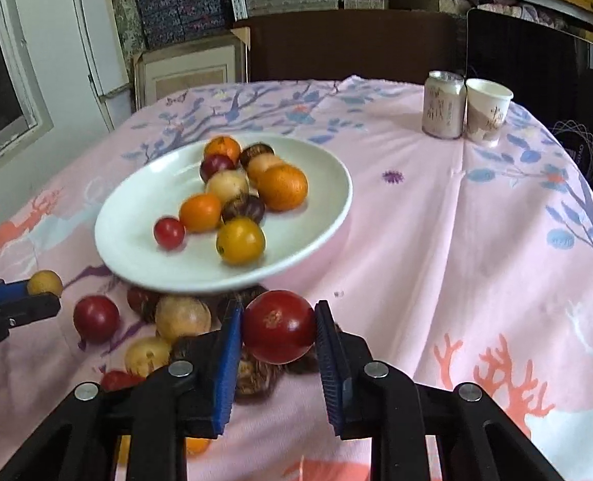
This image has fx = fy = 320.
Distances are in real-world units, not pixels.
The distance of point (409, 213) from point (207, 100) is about 51.4 cm.
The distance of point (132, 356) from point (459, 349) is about 21.7 cm.
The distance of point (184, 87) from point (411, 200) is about 130.6 cm.
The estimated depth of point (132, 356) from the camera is 17.8 cm.
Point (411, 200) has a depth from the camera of 31.4 cm.
